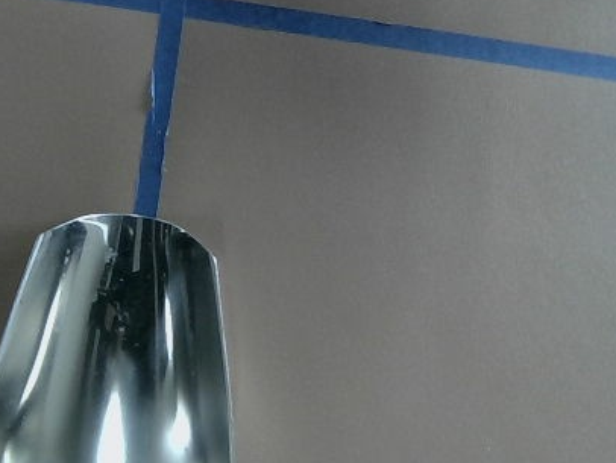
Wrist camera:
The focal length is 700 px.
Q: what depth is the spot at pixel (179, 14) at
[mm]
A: 293 millimetres
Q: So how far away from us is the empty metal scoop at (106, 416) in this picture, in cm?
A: 26.3 centimetres
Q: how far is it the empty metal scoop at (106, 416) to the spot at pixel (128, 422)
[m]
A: 0.009 metres
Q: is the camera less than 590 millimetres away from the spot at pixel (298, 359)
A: yes
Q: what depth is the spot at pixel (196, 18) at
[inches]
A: 11.6 inches
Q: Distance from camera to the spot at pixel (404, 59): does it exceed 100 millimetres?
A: yes
